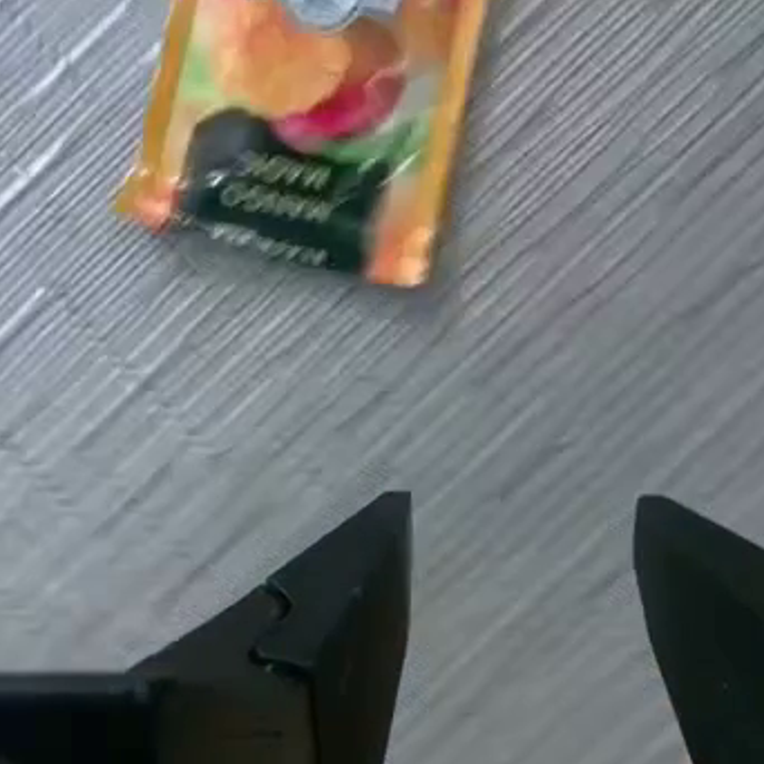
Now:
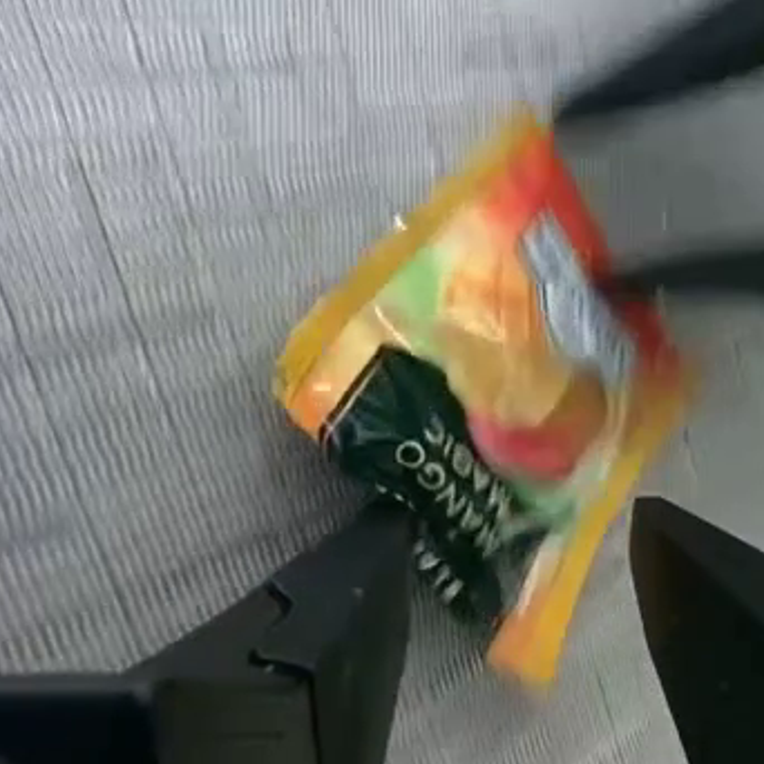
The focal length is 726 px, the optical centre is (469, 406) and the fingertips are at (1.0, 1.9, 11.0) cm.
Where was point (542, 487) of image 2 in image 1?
[358, 139]
